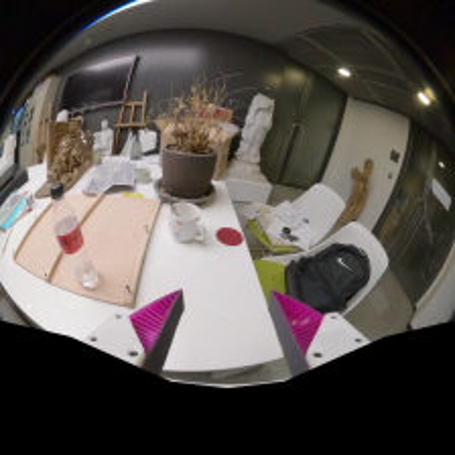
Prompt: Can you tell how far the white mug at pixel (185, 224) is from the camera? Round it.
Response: 46 centimetres.

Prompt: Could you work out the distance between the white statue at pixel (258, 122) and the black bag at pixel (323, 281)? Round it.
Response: 206 centimetres.

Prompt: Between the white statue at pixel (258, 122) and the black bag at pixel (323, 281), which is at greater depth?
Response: The white statue.

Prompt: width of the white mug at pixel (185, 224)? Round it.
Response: 8 centimetres.

